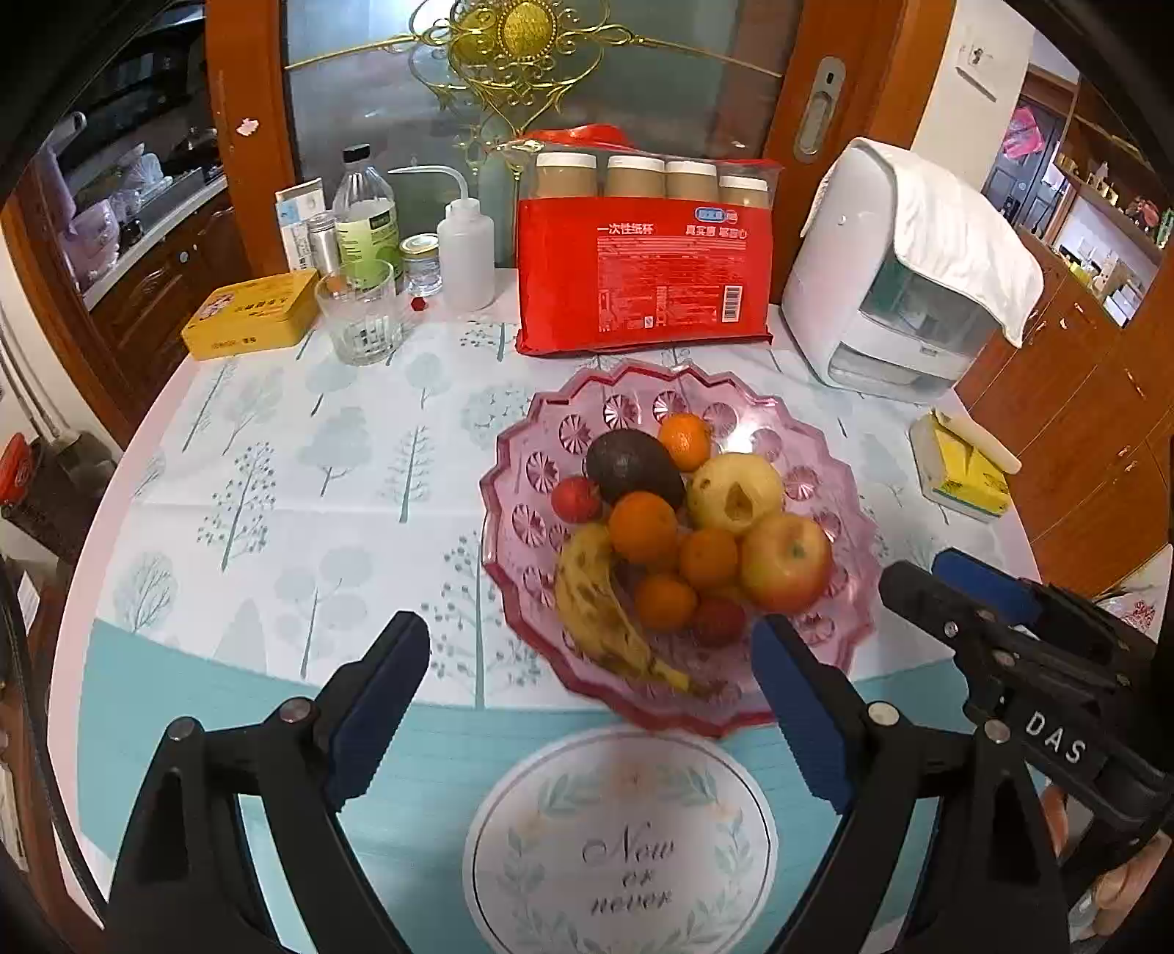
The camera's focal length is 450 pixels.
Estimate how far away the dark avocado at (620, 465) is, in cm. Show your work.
Real span ≈ 6.5 cm
Edges: (586, 463), (677, 470)
Apparent span = √((677 − 586)² + (470 − 463)²) = 91 px
Distance from the camera = focal length × real span / apparent span = 450 × 6.5 / 91 = 32.1 cm
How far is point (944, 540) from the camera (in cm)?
37.5
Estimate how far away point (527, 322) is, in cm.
40.5
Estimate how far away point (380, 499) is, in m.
0.334
